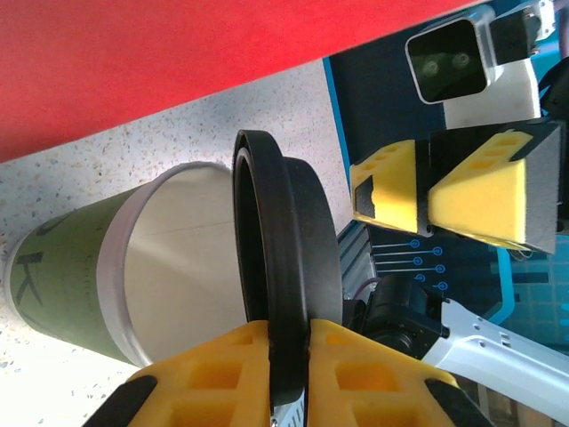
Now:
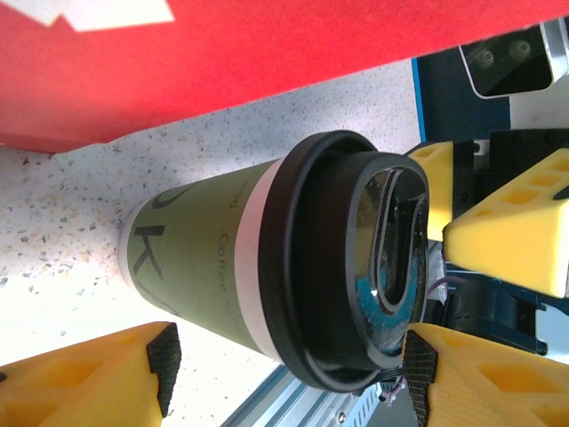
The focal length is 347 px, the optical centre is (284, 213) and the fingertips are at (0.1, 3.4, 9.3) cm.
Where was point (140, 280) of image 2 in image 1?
[23, 309]
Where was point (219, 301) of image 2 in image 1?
[89, 320]
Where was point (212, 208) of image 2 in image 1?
[82, 234]
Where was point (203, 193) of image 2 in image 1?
[77, 220]
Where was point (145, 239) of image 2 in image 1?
[26, 267]
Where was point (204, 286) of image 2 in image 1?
[76, 307]
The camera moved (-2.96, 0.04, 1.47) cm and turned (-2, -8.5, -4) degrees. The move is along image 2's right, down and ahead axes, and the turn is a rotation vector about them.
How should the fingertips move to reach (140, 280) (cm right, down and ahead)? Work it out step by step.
Same point in image 1: (23, 309)
Lens distortion: small
Without the rotation = (23, 309) rotated by (2, 8.5, 4) degrees = (93, 273)
Shift in x = 93 - 140 = -47 px
Pixels from centre = 93 - 284 = -191 px
Depth = (focal length * move right - pixels from centre * move ahead) / shift = (347 * (-2.96) - (-191) * 1.47) / (-47) = (-1027.12 - (-280.77)) / (-47) = -746.35 / (-47) = 15.9 cm
Right of the camera = (x - centre x) * depth / focal length = (140 - 284) * 15.9 / 347 = -6.6 cm
Down from the camera = (y - centre y) * depth / focal length = (280 - 213) * 15.9 / 347 = 3.1 cm
Offset = (right, down, depth) - fingertips = (-6.6, 3.1, 15.9) - (0.1, 3.4, 9.3) = (-6.7, -0.3, 6.6) cm
Between the fingers? no
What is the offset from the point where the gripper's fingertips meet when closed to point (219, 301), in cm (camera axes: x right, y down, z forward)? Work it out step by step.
Same point in image 1: (89, 320)
Lens distortion: small
Without the rotation = (89, 320) rotated by (2, 8.5, 4) degrees = (147, 289)
Shift in x = 147 - 219 = -72 px
Pixels from centre = 147 - 284 = -137 px
Depth = (focal length * move right - pixels from centre * move ahead) / shift = (347 * (-2.96) - (-137) * 1.47) / (-72) = (-1027.12 - (-201.39)) / (-72) = -825.73 / (-72) = 11.5 cm
Right of the camera = (x - centre x) * depth / focal length = (219 - 284) * 11.5 / 347 = -2.2 cm
Down from the camera = (y - centre y) * depth / focal length = (301 - 213) * 11.5 / 347 = 2.9 cm
Offset = (right, down, depth) - fingertips = (-2.2, 2.9, 11.5) - (0.1, 3.4, 9.3) = (-2.3, -0.5, 2.2) cm
Between the fingers? no
